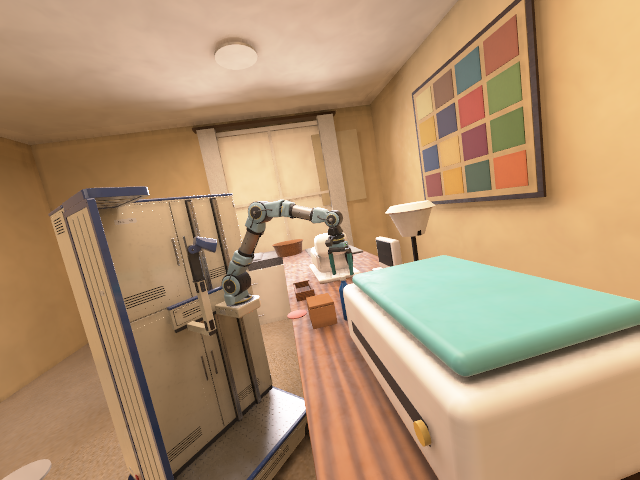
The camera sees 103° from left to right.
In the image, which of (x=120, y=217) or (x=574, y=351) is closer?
(x=574, y=351)

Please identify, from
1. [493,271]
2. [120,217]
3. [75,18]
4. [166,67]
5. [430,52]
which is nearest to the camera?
[493,271]

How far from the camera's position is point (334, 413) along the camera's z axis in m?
0.646

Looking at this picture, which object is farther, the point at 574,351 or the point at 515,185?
the point at 515,185

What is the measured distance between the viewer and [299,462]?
134.0 centimetres

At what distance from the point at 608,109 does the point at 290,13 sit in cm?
202.4

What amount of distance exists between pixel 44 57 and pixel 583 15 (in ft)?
11.198

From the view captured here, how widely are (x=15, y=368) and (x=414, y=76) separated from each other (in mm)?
5134

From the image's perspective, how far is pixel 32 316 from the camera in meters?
2.881

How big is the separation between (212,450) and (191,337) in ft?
1.954

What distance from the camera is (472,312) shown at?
0.504m

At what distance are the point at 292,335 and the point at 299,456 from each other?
54.39 inches

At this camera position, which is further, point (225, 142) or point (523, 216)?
point (225, 142)

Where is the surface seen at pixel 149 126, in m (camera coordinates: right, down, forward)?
(-2.224, -1.481, 3.346)

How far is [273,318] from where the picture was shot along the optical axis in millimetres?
3160

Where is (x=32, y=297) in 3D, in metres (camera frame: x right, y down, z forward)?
(-3.277, 0.655, 2.923)

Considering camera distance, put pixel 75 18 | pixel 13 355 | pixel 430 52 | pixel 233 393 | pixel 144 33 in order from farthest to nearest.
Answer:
pixel 13 355 → pixel 430 52 → pixel 144 33 → pixel 75 18 → pixel 233 393

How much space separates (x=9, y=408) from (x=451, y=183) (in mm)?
4488

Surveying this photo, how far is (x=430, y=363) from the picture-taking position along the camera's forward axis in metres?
0.440

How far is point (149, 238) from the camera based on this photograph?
3.848 ft

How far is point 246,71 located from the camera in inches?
98.27

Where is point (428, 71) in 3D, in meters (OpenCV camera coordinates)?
(1.069, -1.660, 2.527)

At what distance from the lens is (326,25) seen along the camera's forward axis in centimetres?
205.6
